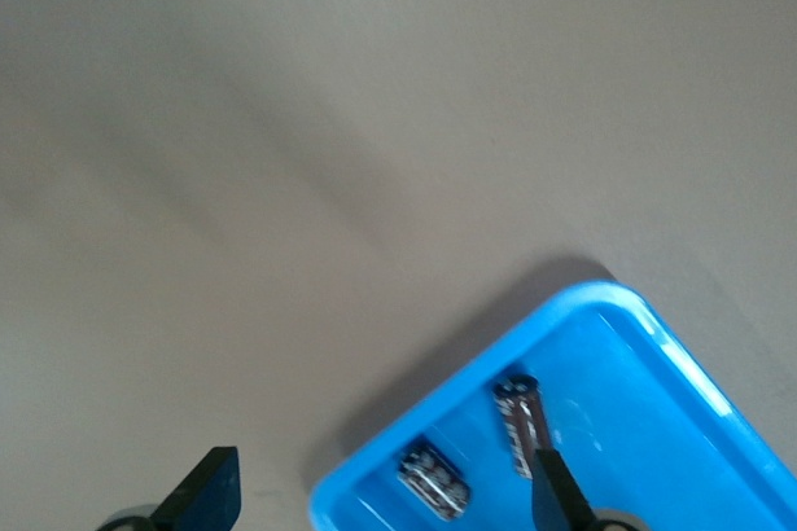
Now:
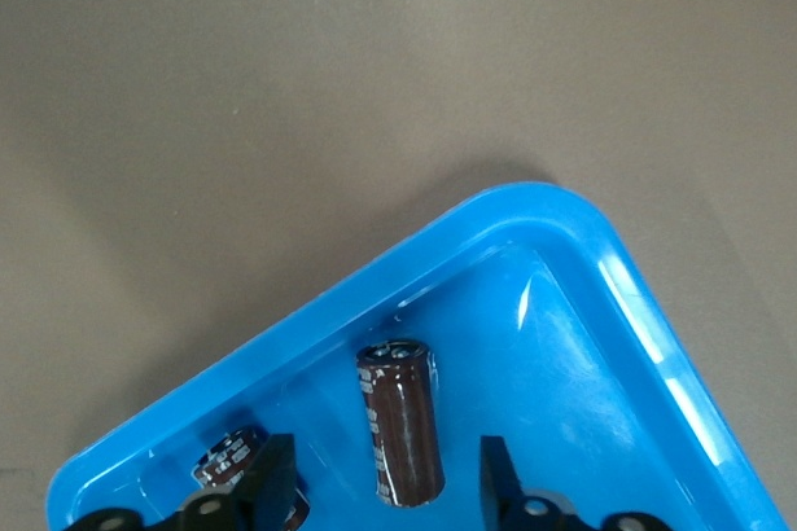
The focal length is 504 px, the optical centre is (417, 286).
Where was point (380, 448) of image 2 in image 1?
[517, 446]
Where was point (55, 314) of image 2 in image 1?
[286, 391]
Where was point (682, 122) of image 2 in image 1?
[676, 217]
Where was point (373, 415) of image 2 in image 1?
[511, 427]
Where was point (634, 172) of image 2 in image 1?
[650, 251]
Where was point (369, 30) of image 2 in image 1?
[470, 192]
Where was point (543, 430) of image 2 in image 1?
[614, 418]
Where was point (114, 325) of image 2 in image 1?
[325, 393]
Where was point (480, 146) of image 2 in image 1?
[549, 251]
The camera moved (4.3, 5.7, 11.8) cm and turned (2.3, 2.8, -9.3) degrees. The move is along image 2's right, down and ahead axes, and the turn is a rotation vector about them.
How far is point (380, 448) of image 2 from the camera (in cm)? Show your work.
Same point in image 1: (517, 446)
Lens distortion: small
Without the rotation = (517, 446) rotated by (-2.3, -2.8, 9.3) degrees = (464, 479)
Parallax in x = 464 - 380 = 84 px
Pixels from centre = 464 - 417 = 47 px
Depth = (focal length × move right - pixels from centre × move ahead) / parallax = (504 × 4.3 - 47 × 11.8) / 84 = (2167.2 - 554.6) / 84 = 1612.6 / 84 = 19.2 cm
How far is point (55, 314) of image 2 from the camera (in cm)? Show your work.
Same point in image 1: (286, 391)
Lens distortion: small
Without the rotation = (286, 391) rotated by (-2.3, -2.8, 9.3) degrees = (241, 389)
Parallax in x = 241 - 55 = 186 px
Pixels from centre = 241 - 417 = -176 px
Depth = (focal length × move right - pixels from centre × move ahead) / parallax = (504 × 4.3 - (-176) × 11.8) / 186 = (2167.2 - (-2076.8)) / 186 = 4244 / 186 = 22.8 cm
